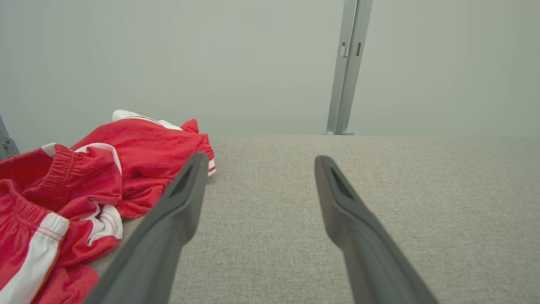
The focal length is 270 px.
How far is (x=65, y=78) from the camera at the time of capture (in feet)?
2.115

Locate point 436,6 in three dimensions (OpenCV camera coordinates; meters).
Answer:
(0.418, -0.367, 0.682)

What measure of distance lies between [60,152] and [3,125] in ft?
2.352

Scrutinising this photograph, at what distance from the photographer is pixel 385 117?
81.5cm

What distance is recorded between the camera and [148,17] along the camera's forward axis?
0.608 meters

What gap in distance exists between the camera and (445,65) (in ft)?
2.480

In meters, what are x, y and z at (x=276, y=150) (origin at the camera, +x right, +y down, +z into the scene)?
(0.009, -0.002, 0.424)

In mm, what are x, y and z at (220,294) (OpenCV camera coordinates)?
(-41, 116, 215)

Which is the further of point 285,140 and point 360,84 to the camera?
point 360,84

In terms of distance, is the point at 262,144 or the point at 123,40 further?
the point at 123,40

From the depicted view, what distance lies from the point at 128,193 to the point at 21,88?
648 millimetres

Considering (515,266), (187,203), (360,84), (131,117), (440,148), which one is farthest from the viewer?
(360,84)

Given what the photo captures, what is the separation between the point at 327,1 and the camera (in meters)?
0.646

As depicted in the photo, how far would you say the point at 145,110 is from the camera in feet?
2.330

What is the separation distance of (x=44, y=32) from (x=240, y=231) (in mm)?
708

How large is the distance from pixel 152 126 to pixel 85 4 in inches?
19.32

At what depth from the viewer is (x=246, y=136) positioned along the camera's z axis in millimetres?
480

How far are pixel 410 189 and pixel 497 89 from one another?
712mm

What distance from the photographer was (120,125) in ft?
1.040

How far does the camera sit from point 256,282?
227 mm

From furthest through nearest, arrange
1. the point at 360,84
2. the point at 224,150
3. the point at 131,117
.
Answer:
1. the point at 360,84
2. the point at 224,150
3. the point at 131,117

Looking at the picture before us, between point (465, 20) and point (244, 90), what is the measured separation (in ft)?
1.970

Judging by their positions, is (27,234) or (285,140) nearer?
(27,234)
